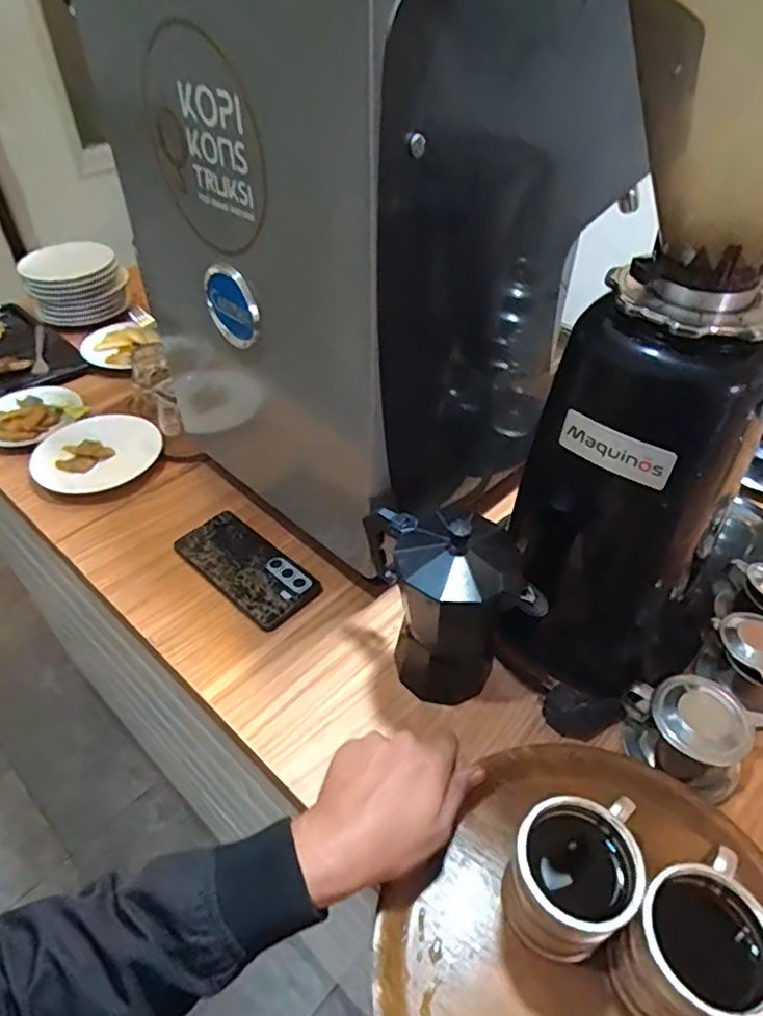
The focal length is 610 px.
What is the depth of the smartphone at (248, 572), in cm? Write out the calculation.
Opposite edges: (198, 527), (297, 613)
Physical size across the line of sight ≈ 14.2 cm
Size in pixels = √((297 - 198)² + (613 - 527)²) = 131 px
Distance = focal length × physical size / size in pixels = 610 × 14.2 / 131 = 66.1 cm
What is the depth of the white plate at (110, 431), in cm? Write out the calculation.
Opposite edges: (30, 474), (161, 436)
Physical size across the line of sight ≈ 17.9 cm
Size in pixels = √((161 - 30)² + (474 - 436)²) = 136 px
Distance = focal length × physical size / size in pixels = 610 × 17.9 / 136 = 80.3 cm
